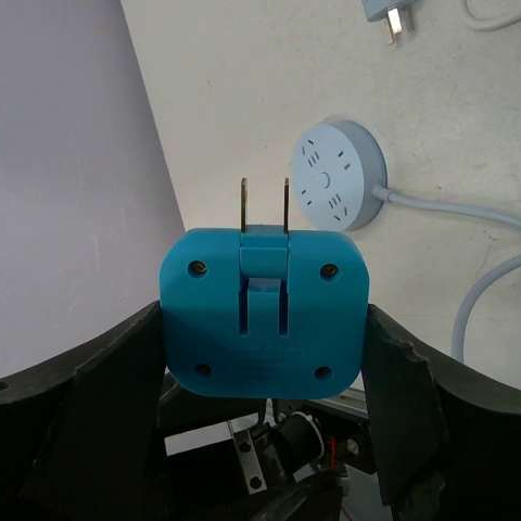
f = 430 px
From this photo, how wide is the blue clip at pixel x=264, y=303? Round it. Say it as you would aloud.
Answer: six centimetres
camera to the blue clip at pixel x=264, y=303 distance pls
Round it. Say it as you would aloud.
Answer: thirteen centimetres
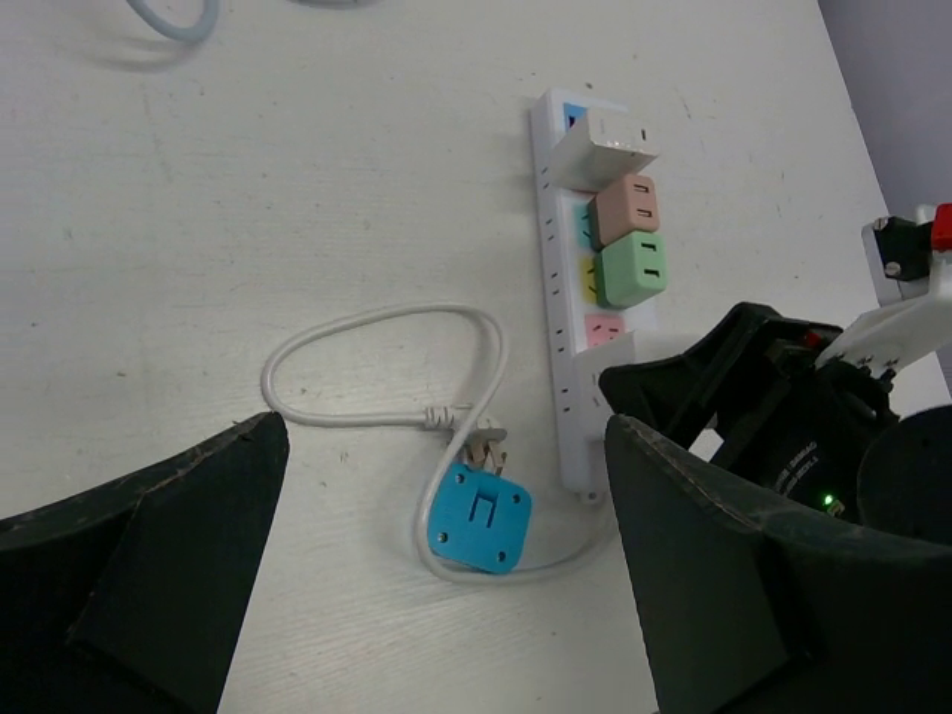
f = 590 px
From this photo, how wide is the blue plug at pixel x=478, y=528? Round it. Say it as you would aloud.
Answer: six centimetres
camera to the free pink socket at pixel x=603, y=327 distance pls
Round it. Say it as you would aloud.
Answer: forty centimetres
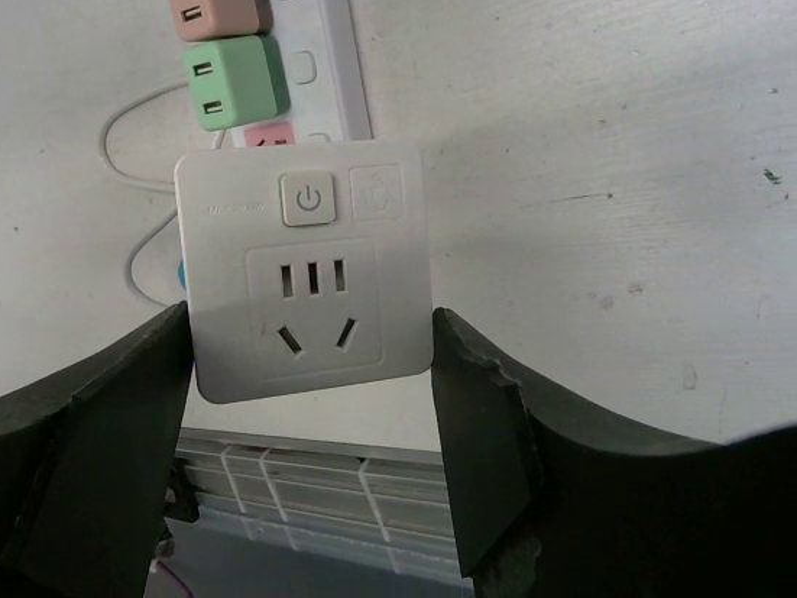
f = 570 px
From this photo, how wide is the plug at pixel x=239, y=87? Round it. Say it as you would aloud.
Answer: five centimetres
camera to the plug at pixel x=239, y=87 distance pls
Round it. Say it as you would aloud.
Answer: twenty-seven centimetres
